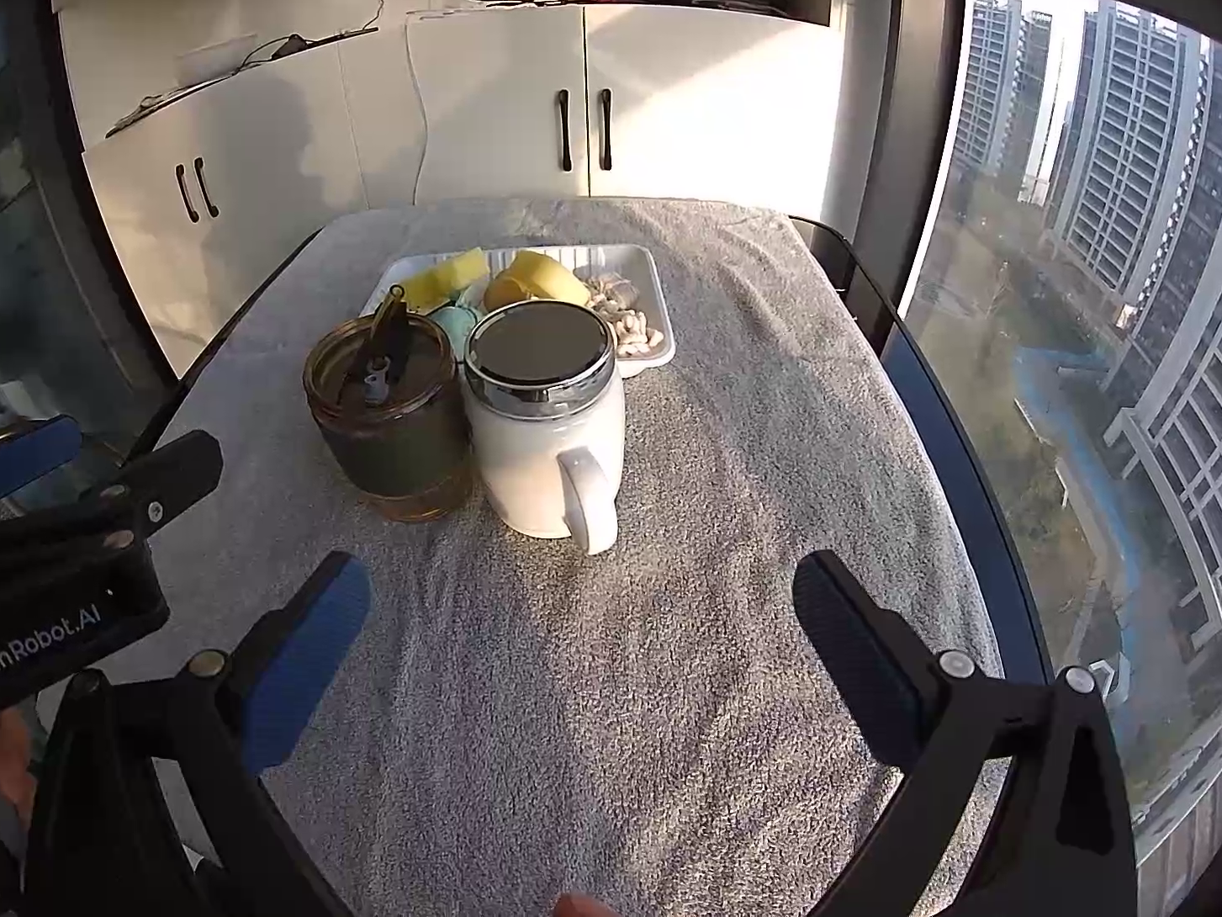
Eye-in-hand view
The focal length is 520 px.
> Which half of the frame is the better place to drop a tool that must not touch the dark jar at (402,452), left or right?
right
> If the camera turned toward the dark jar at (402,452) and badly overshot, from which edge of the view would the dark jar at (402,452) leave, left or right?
right
